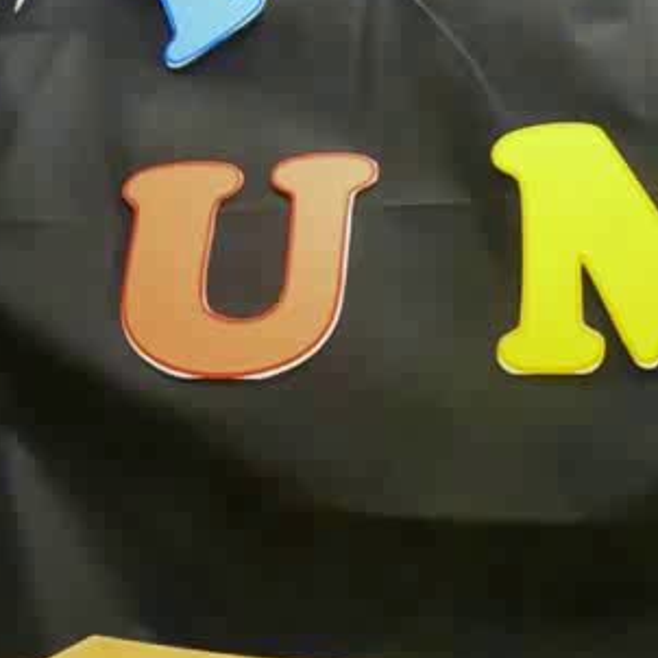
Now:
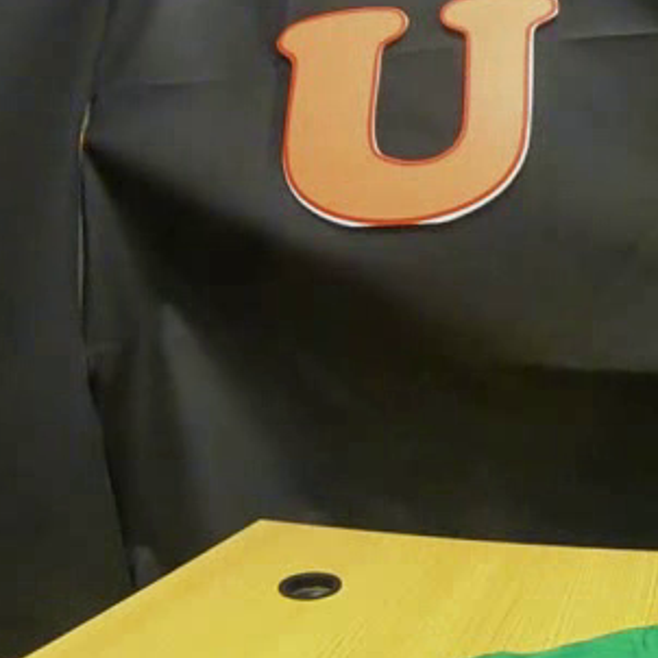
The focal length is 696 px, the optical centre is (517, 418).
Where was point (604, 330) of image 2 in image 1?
[395, 479]
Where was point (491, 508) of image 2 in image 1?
[300, 634]
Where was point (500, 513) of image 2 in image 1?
[307, 638]
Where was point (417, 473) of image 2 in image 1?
[233, 601]
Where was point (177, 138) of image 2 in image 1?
[33, 272]
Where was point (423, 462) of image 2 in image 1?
[239, 592]
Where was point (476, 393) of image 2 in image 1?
[283, 531]
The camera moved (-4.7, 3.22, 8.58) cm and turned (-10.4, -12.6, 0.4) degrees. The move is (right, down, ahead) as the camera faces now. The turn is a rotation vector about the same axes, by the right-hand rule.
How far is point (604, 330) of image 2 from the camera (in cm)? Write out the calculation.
Same point in image 1: (395, 479)
Lens distortion: too large to triangulate
Depth ≈ 62.3 cm
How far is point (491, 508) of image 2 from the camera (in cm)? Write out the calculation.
Same point in image 1: (300, 634)
Lens distortion: too large to triangulate
Depth ≈ 71.1 cm
